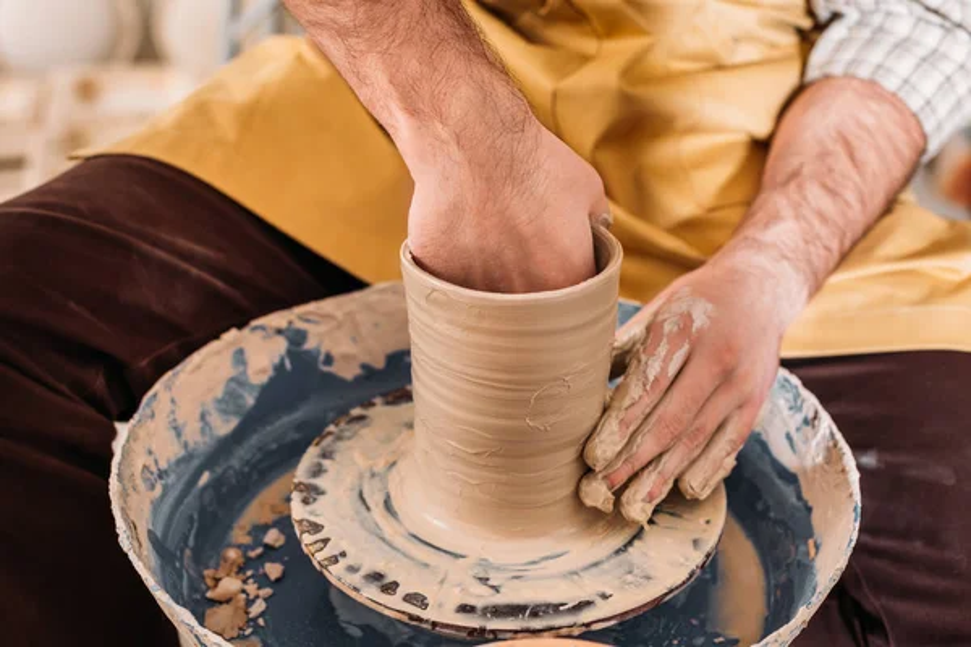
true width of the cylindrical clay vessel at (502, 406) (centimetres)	10.5
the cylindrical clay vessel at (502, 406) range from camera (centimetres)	80.7
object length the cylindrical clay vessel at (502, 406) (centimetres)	20.2
